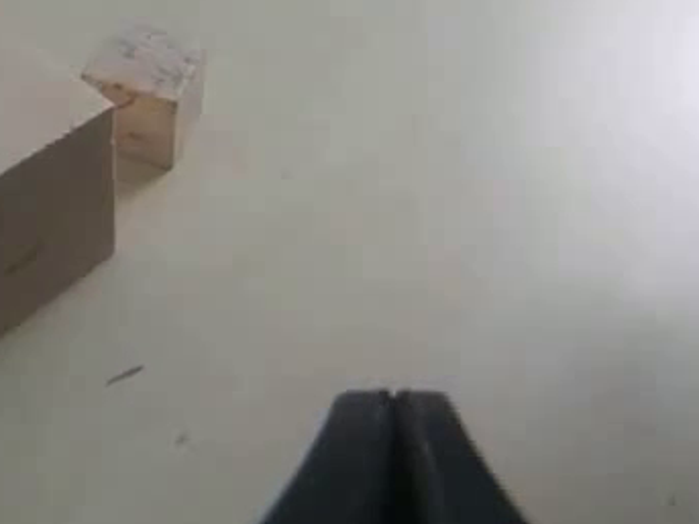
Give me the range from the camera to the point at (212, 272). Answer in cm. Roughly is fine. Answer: 40
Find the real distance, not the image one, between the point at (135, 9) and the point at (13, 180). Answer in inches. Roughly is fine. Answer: 8
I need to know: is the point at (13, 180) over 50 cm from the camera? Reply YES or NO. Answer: NO.
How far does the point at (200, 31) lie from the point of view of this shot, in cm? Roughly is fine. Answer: 48
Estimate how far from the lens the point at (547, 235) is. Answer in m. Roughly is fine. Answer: 0.44
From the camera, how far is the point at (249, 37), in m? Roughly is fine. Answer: 0.48
